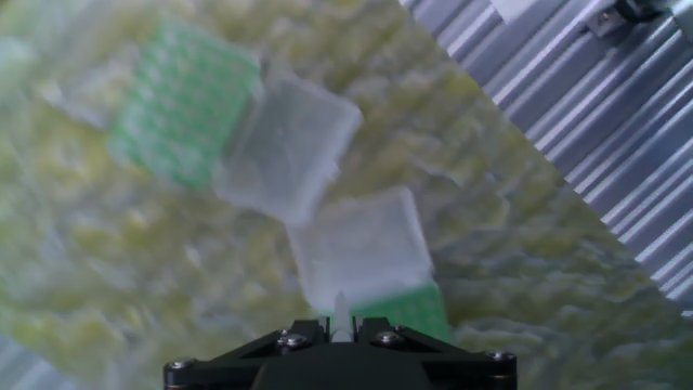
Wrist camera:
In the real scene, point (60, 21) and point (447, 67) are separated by 40 cm, point to point.
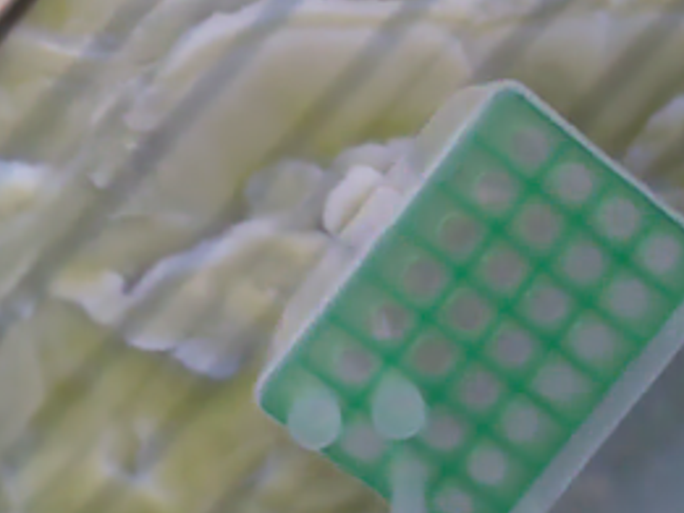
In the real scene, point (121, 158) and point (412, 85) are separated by 12 cm, point to point.
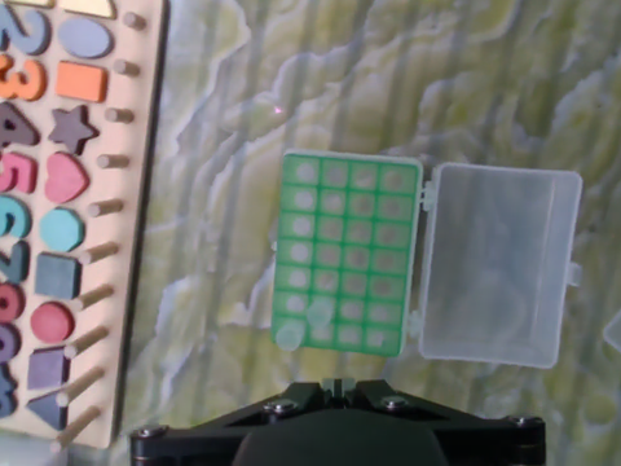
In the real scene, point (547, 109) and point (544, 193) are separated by 7 cm, point to point.
